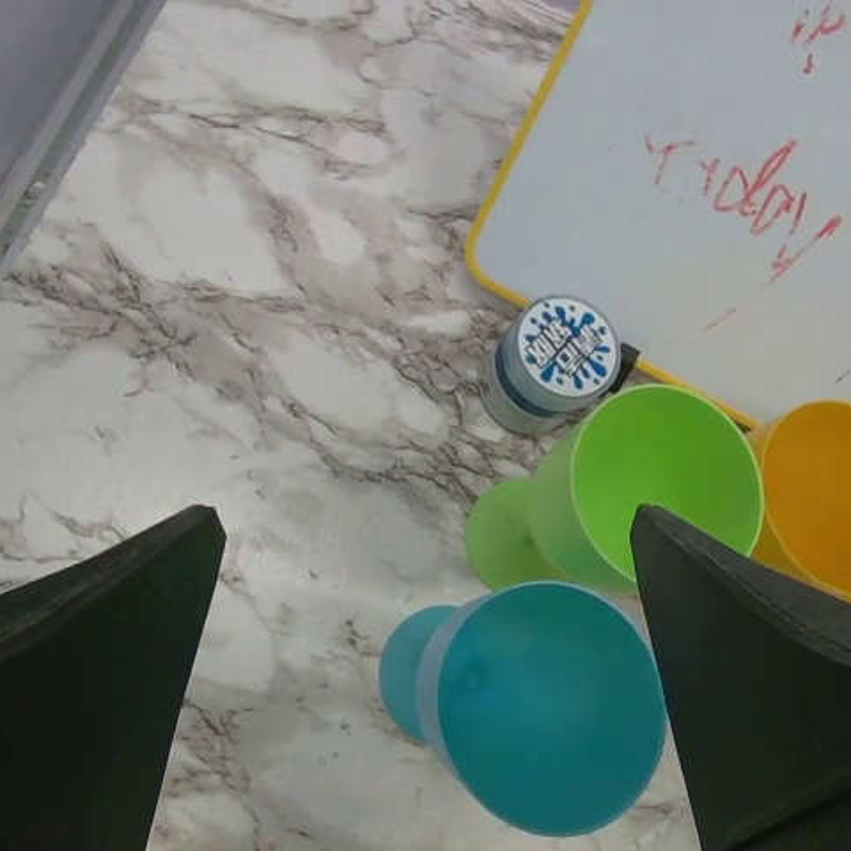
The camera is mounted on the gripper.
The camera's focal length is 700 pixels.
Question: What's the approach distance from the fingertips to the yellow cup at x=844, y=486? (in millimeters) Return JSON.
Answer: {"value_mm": 111}

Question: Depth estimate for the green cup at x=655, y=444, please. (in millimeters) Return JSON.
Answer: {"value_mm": 316}

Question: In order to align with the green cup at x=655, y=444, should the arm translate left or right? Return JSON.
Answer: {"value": "right"}

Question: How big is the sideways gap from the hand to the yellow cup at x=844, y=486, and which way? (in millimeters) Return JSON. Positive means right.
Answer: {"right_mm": 192}

